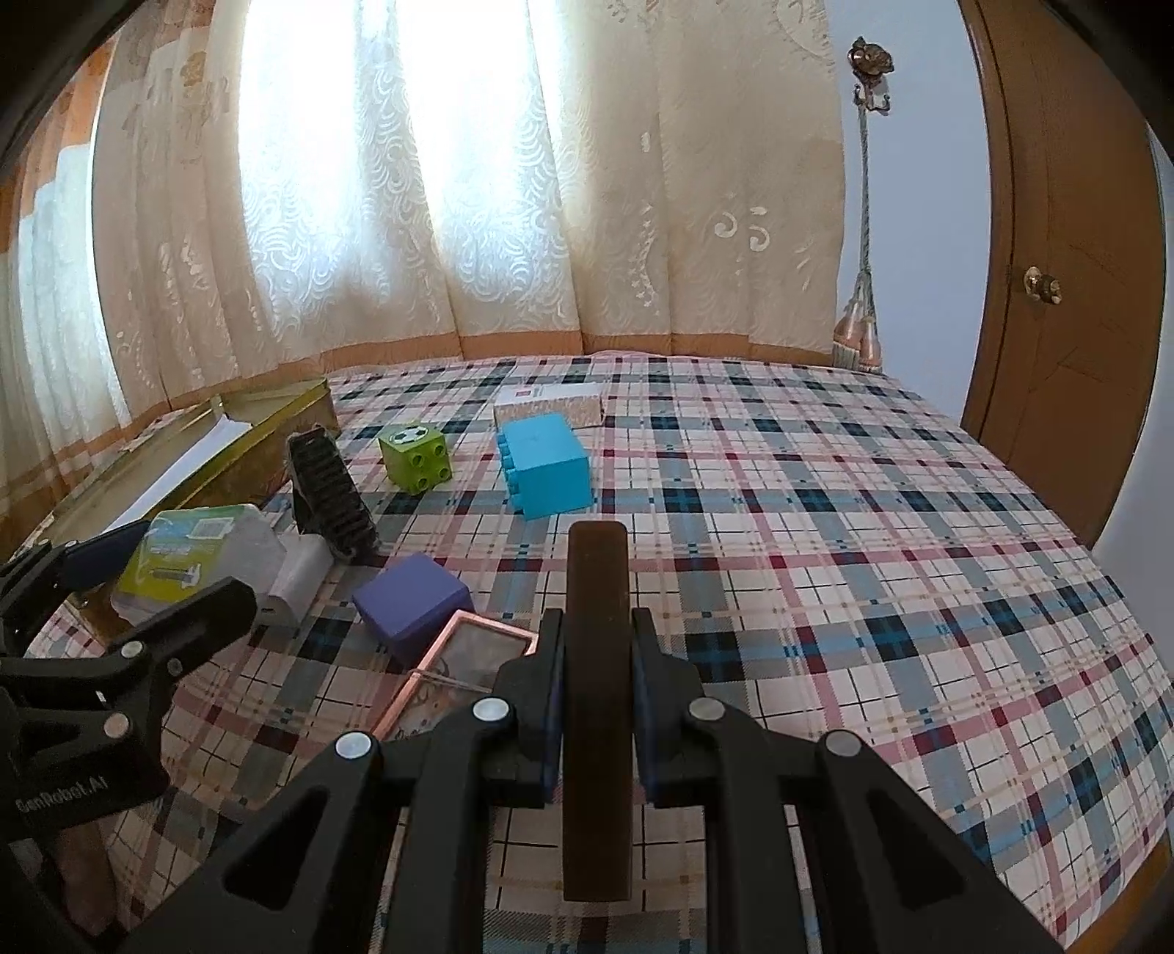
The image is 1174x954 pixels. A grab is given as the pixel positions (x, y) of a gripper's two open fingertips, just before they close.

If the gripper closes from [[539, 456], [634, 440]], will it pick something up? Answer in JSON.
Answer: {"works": false, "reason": "finger_hits_object"}

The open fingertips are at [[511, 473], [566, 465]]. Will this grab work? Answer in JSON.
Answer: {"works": false, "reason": "too_narrow"}

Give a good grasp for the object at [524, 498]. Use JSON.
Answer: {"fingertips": [[486, 485], [592, 465]]}

